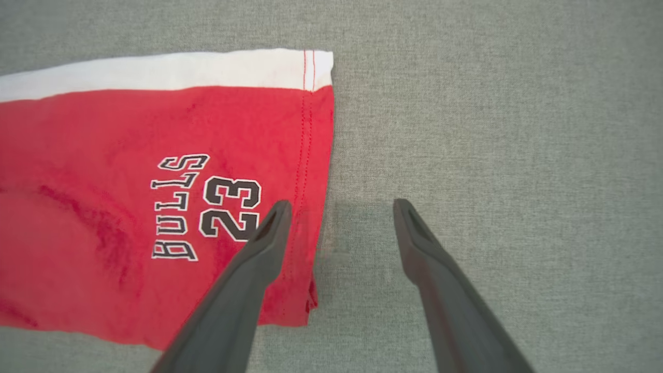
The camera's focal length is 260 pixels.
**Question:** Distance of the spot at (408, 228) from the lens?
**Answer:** 89 mm or so.

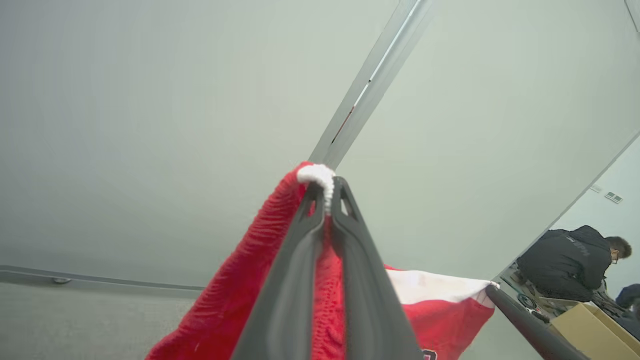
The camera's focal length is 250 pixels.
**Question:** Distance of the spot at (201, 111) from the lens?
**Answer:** 368 mm or so.

